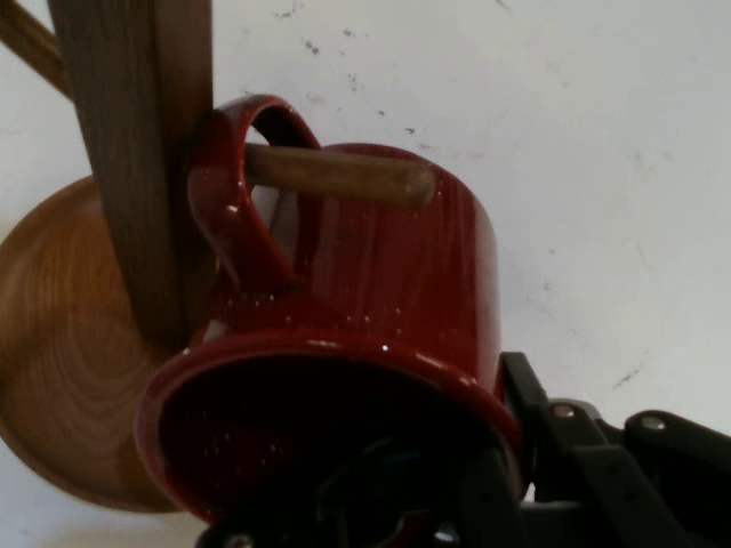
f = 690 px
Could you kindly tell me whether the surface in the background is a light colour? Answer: Yes, the background surface is whitish, with some dark marks.
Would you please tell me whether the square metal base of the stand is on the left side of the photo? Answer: The base is on the left side, but it is round and looks wooden rather than square and metal.
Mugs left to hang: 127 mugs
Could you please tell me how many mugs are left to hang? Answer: There are 127 mugs left to hang.
I'd like the distance from the camera to the spot @ x=344, y=174. Give it in centimetres. Just the number. Answer: 13.8
Which lies at a shorter distance from the camera: the post @ x=138, y=150 or the spot at pixel x=22, y=283? Answer: post @ x=138, y=150
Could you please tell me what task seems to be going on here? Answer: The gripper seems to be hanging a mug on a wooden stand or taking it off.
How far does the camera sit from the spot at pixel x=708, y=18 in centimetres? Just the number. Answer: 46.0
